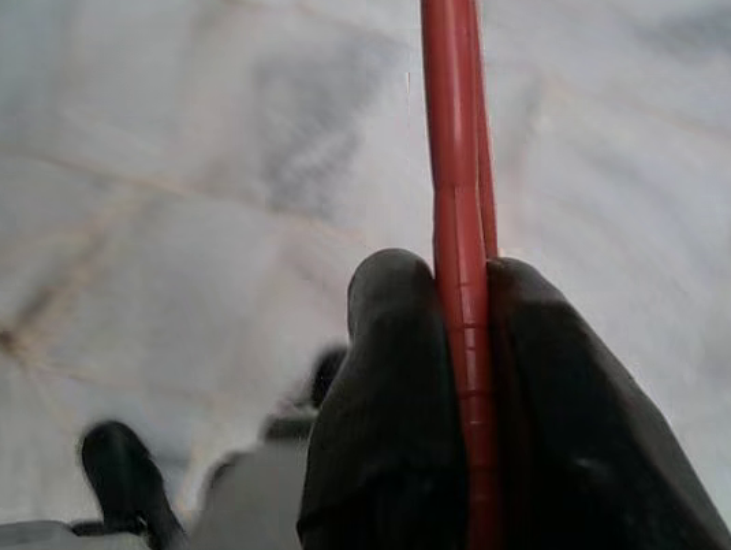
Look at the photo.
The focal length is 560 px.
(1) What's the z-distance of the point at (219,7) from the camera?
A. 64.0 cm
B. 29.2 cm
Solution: A
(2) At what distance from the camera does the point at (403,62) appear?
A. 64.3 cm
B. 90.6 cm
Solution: A
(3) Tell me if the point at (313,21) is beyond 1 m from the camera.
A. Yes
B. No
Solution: B
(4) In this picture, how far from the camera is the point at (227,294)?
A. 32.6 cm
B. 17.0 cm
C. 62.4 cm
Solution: C
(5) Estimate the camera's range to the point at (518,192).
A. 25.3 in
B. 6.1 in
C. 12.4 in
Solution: A
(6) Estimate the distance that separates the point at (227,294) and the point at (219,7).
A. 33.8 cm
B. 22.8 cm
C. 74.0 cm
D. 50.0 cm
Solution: A
